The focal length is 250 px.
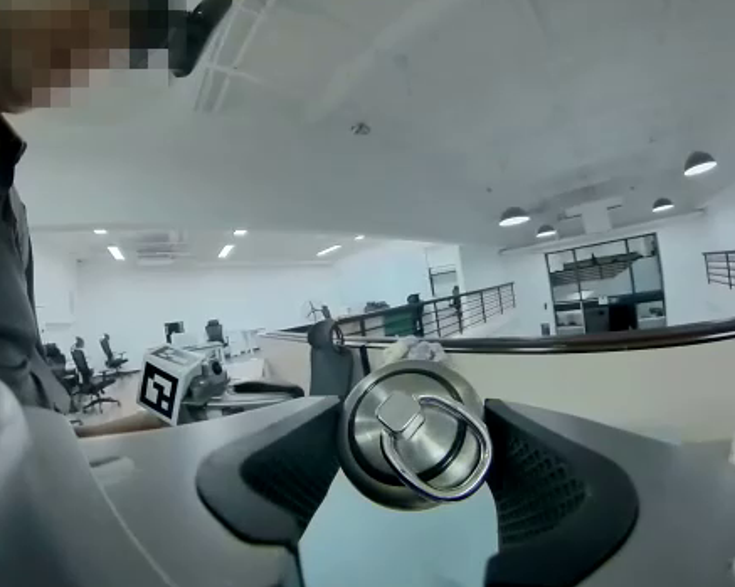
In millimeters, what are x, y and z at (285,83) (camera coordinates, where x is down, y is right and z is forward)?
(-2112, -936, 2120)

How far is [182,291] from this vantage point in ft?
17.052

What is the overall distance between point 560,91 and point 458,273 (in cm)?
404.1

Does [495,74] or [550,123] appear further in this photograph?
[550,123]

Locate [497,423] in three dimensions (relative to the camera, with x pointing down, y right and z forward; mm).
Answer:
(52, 49, 85)

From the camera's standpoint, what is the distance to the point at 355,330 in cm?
338.6

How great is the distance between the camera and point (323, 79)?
2167mm

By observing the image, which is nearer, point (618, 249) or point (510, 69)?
point (510, 69)

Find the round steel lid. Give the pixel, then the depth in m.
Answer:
(416, 438), 0.087 m

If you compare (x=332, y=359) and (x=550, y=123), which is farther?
(x=550, y=123)

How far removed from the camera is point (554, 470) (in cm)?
5.5

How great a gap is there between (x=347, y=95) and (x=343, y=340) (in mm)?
2663

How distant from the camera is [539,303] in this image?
19.853 ft

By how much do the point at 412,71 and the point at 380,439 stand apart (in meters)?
3.161

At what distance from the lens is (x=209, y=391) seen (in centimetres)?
28.4

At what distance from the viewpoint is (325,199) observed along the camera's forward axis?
327.0cm

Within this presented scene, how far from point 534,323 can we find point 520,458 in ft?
24.902

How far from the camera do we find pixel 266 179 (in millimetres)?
2807
